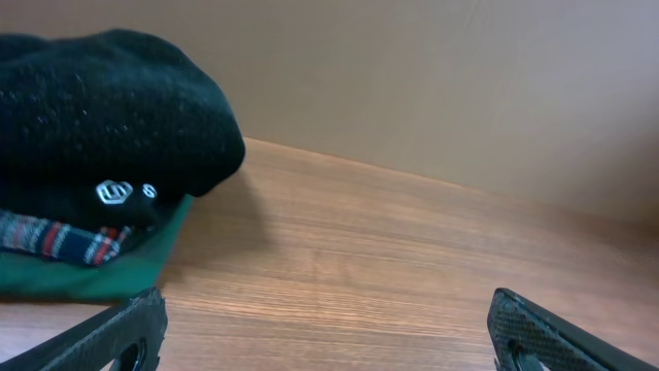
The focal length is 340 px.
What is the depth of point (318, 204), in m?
0.481
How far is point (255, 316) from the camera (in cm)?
29.3
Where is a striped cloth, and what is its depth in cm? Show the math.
Pixel: (35, 236)
Endpoints: (60, 260), (65, 223)
Span in the image = √((65 − 60)² + (260 − 223)²) = 37 px
Actual span ≈ 2.8 cm
Depth = focal length × actual span / span in the image = 340 × 2.8 / 37 = 25.7 cm
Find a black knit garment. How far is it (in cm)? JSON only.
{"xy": [117, 114], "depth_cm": 24.6}
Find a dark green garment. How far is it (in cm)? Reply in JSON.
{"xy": [37, 278], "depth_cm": 24.1}
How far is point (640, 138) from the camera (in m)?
0.692
